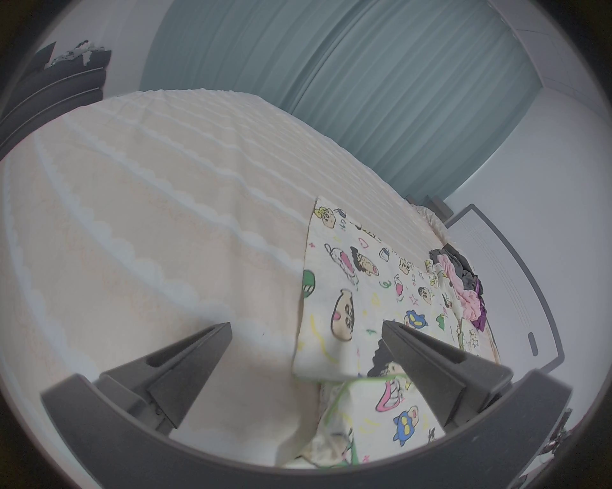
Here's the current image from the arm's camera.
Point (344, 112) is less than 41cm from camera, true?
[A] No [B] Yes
A

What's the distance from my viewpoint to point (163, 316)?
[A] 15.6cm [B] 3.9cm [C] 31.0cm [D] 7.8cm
D

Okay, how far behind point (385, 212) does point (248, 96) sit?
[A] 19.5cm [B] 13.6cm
A

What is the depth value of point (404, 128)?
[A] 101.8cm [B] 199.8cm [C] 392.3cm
A

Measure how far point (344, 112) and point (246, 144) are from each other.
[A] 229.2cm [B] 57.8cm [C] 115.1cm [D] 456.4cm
C

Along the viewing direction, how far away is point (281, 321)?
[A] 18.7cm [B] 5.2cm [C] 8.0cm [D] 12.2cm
D

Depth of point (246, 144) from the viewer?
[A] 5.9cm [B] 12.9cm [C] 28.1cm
C

